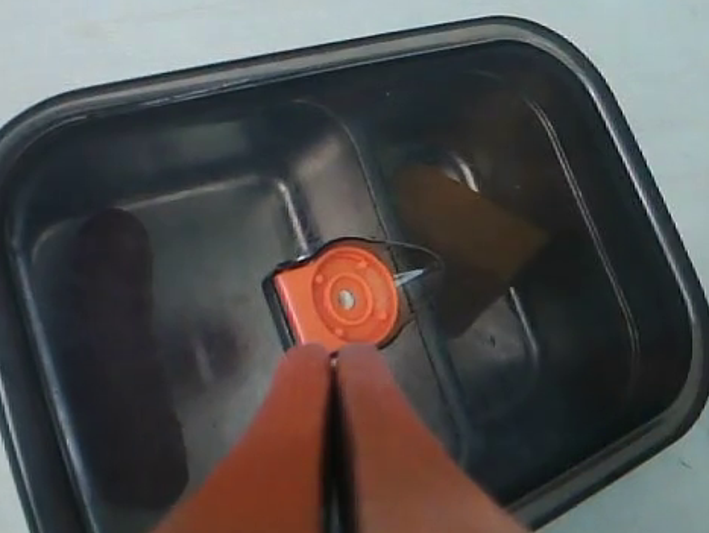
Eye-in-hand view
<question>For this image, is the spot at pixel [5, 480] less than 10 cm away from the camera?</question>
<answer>No</answer>
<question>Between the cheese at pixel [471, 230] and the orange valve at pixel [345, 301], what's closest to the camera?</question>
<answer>The orange valve is nearer.</answer>
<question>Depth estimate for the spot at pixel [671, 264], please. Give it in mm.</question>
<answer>267 mm or so.</answer>
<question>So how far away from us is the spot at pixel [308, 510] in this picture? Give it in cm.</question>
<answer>It's roughly 7.5 cm from the lens.</answer>
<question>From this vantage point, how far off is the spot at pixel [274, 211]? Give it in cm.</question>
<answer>28.9 cm.</answer>
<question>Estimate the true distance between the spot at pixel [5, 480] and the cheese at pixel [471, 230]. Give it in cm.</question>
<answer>It's about 17.9 cm.</answer>
